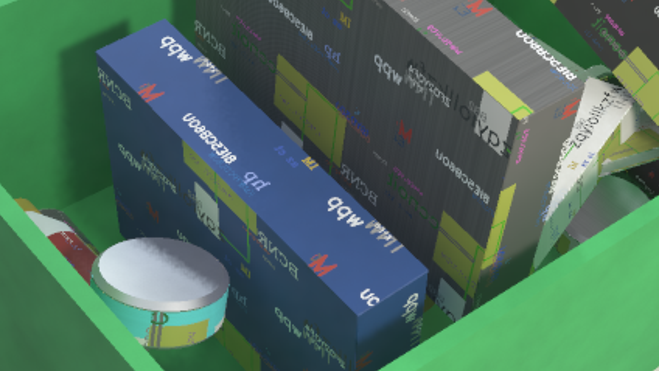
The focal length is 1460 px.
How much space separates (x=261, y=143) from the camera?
0.949 meters

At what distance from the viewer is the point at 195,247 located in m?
0.960

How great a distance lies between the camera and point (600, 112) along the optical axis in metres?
1.079

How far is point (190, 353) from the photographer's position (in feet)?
3.523

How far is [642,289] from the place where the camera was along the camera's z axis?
96.6 centimetres

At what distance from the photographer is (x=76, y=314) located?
0.831 metres
